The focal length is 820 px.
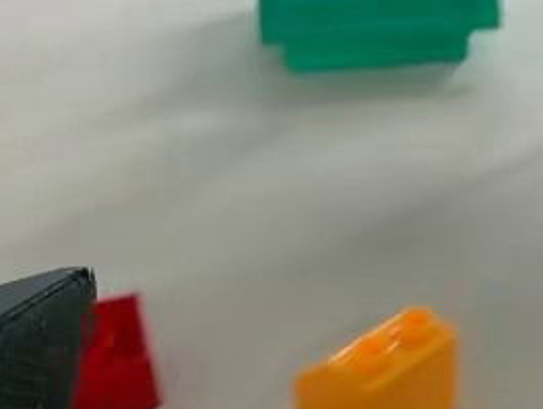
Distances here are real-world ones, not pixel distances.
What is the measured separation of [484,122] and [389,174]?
74 mm

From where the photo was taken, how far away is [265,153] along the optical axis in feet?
1.306

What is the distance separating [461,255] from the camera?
11.87 inches

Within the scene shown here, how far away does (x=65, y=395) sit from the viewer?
0.299 ft

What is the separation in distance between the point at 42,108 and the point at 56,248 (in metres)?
0.164

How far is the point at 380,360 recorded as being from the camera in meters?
0.212

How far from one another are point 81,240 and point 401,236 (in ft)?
0.429

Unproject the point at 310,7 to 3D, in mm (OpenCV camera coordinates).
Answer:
(21, -107, 448)

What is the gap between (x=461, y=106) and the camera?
0.429 metres

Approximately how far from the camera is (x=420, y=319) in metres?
0.225

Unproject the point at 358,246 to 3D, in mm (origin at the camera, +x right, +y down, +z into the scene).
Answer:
(34, 17, 315)

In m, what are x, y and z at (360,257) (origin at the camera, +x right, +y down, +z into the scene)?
(0.034, 0.020, 0.309)

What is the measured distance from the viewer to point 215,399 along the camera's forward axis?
24.5 cm

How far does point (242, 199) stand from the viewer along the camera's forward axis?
1.177ft

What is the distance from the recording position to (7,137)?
44.3 cm
